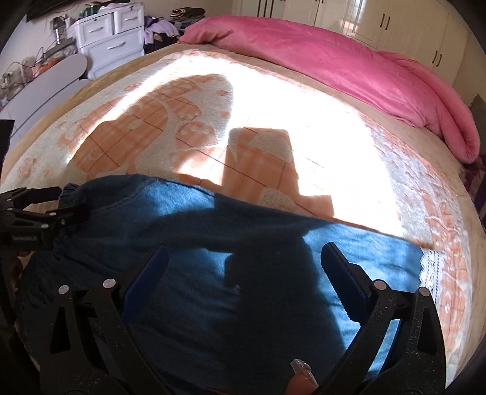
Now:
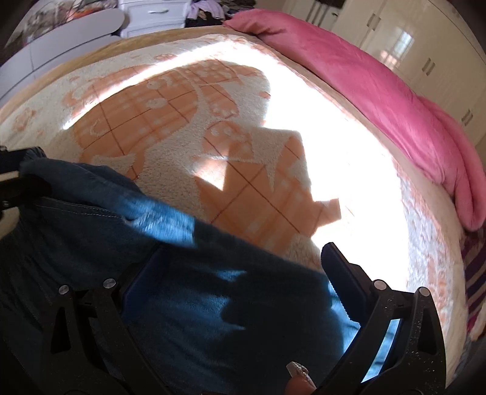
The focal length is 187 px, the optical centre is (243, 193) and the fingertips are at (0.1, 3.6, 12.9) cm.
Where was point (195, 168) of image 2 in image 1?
[173, 160]
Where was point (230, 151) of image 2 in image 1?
[198, 142]
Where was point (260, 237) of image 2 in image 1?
[233, 196]
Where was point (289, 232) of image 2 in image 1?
[257, 188]
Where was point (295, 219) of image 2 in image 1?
[260, 177]
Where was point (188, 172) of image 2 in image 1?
[169, 165]
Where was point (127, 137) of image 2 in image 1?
[118, 154]
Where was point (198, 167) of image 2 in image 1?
[176, 159]
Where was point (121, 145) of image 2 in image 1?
[115, 160]
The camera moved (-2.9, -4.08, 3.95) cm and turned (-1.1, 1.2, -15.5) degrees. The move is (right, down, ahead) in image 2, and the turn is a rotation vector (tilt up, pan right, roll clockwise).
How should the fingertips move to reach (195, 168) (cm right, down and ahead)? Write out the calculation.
Match in image 1: (173, 160)
Lens distortion: too large to triangulate
Estimated depth ≈ 16.7 cm
Right of the camera = (x − centre x) × depth ÷ focal length = (195 − 243) × 16.7 ÷ 187 = -4.3 cm
Down from the camera = (y − centre y) × depth ÷ focal length = (168 − 193) × 16.7 ÷ 187 = -2.2 cm
From the fingertips = (right, down, depth) − fingertips = (-4.3, -2.2, 16.7) − (0.1, 3.6, 12.9) = (-4.4, -5.8, 3.8) cm
Would closing now pinch that exact spot? no
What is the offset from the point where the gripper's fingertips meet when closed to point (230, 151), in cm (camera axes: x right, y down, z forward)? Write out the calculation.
Match in image 1: (198, 142)
Lens distortion: too large to triangulate
Estimated depth ≈ 18.9 cm
Right of the camera = (x − centre x) × depth ÷ focal length = (230 − 243) × 18.9 ÷ 187 = -1.3 cm
Down from the camera = (y − centre y) × depth ÷ focal length = (151 − 193) × 18.9 ÷ 187 = -4.2 cm
From the fingertips = (right, down, depth) − fingertips = (-1.3, -4.2, 18.9) − (0.1, 3.6, 12.9) = (-1.4, -7.8, 6.0) cm
Would closing now pinch that exact spot? no
